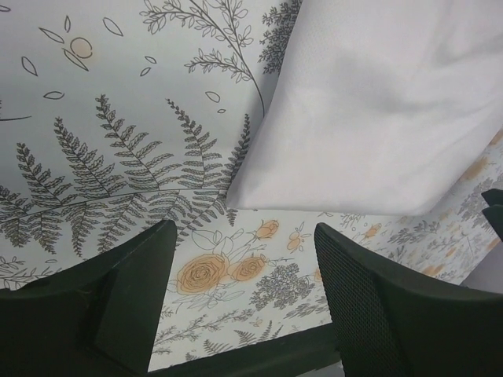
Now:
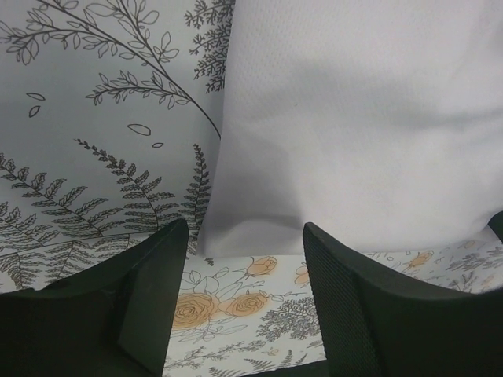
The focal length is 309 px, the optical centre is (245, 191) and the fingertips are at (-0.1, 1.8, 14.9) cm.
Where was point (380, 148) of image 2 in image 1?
[364, 127]
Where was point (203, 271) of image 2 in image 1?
[225, 231]
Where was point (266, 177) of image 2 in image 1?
[292, 143]
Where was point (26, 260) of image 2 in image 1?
[90, 210]
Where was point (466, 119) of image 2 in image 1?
[417, 109]
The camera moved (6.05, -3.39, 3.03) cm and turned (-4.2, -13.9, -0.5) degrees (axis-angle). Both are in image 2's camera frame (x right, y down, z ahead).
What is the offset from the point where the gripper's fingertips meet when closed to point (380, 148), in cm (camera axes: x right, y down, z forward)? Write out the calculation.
Same point in image 1: (364, 127)
Lens distortion: small
Corrected for the turn = (364, 127) rotated by (4.2, 13.9, 0.5) degrees = (466, 94)
Shift in x = 466 - 380 = 86 px
Pixels from centre = 466 - 245 = 221 px
Depth = (focal length * move right - pixels from centre * move ahead) / shift = (309 * 6.05 - 221 * 3.03) / 86 = (1869.45 - 669.63) / 86 = 1199.82 / 86 = 14.0 cm
Right of the camera = (x - centre x) * depth / focal length = (380 - 245) * 14.0 / 309 = 6.1 cm
Down from the camera = (y - centre y) * depth / focal length = (148 - 191) * 14.0 / 309 = -1.9 cm
From the fingertips = (right, down, depth) - fingertips = (6.1, -1.9, 14.0) - (-0.1, 1.8, 14.9) = (6.2, -3.7, -0.9) cm
Would closing now pinch that exact spot? no
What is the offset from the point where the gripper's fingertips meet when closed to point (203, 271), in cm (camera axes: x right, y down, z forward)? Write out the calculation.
Same point in image 1: (225, 231)
Lens distortion: small
Corrected for the turn = (225, 231) rotated by (4.2, 13.9, 0.5) degrees = (300, 209)
Shift in x = 300 - 203 = 97 px
Pixels from centre = 300 - 245 = 55 px
Depth = (focal length * move right - pixels from centre * move ahead) / shift = (309 * 6.05 - 55 * 3.03) / 97 = (1869.45 - 166.65) / 97 = 1702.8 / 97 = 17.6 cm
Right of the camera = (x - centre x) * depth / focal length = (203 - 245) * 17.6 / 309 = -2.4 cm
Down from the camera = (y - centre y) * depth / focal length = (271 - 191) * 17.6 / 309 = 4.6 cm
From the fingertips = (right, down, depth) - fingertips = (-2.4, 4.6, 17.6) - (-0.1, 1.8, 14.9) = (-2.3, 2.8, 2.7) cm
Would closing now pinch that exact spot? no
